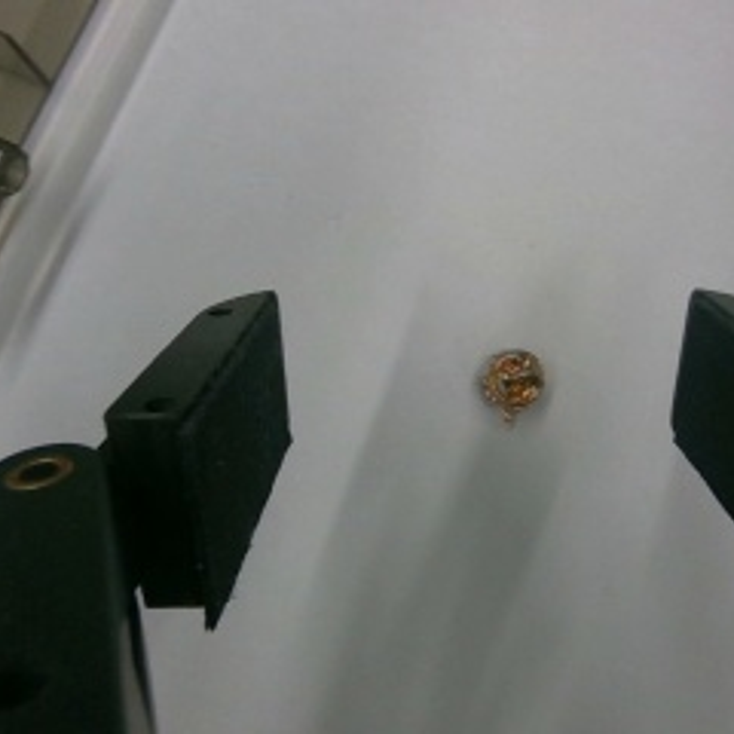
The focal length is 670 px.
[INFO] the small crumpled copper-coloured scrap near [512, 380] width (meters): 0.014
